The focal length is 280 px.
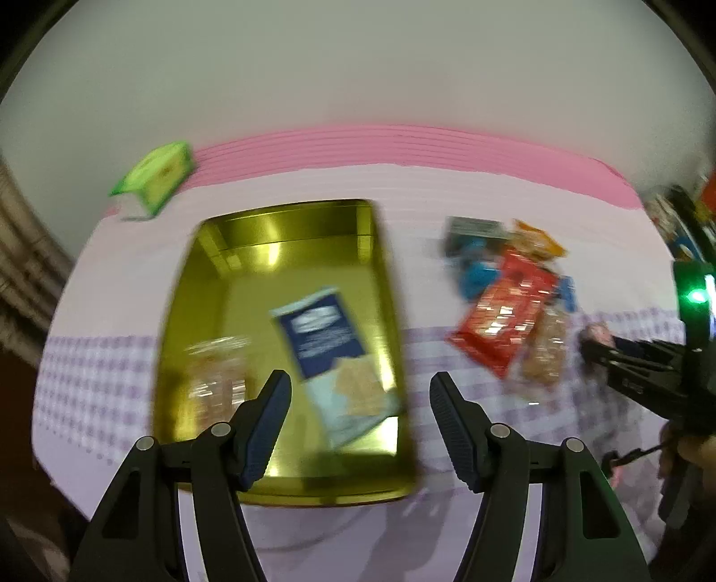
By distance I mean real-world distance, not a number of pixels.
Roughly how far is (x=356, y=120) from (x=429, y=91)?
5.44 inches

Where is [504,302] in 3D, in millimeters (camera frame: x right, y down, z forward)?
(116, 2, 194)

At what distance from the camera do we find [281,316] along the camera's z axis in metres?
0.20

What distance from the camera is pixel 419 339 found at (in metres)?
0.21

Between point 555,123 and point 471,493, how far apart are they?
61.3 cm

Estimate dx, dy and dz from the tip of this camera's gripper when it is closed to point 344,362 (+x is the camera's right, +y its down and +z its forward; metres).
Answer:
(-0.008, 0.008, 0.054)

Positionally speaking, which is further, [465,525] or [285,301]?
[285,301]

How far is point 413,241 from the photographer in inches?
10.33

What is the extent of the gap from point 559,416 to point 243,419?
0.739 feet

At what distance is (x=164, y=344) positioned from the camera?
0.17 m

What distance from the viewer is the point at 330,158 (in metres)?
0.35

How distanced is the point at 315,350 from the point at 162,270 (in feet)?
0.71

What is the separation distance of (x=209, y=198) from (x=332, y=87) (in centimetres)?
26.4

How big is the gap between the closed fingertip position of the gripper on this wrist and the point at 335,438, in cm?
6.1

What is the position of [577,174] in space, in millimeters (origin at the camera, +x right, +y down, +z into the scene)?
(413, -235, 349)

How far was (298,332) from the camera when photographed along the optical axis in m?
0.20

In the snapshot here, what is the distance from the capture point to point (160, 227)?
0.973 ft

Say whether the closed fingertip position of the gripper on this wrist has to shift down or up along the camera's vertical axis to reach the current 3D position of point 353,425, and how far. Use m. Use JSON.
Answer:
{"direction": "down", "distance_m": 0.045}

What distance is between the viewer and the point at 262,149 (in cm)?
37.9

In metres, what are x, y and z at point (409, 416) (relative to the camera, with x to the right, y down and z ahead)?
(0.035, 0.077, 0.170)

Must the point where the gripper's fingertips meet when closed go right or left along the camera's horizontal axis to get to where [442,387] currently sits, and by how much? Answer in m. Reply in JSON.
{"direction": "right", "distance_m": 0.033}

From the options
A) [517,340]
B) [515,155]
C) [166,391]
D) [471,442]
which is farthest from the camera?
[515,155]

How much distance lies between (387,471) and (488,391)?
0.310 feet

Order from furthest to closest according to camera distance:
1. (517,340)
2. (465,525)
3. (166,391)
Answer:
(517,340) > (166,391) > (465,525)

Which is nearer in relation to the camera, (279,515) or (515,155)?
(279,515)

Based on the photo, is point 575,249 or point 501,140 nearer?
point 575,249

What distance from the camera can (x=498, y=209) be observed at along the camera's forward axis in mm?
289
